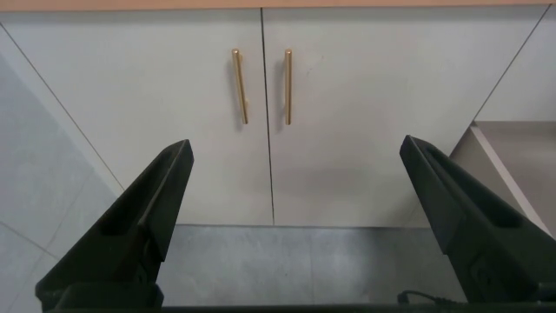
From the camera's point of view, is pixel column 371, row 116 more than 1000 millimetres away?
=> no
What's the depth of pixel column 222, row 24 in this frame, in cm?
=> around 42.5 centimetres
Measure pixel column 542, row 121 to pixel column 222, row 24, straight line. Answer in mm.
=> around 634 millimetres
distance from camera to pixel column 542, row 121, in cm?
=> around 55.3 centimetres
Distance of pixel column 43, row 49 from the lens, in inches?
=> around 18.1 inches
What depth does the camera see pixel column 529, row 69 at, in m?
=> around 0.474 metres
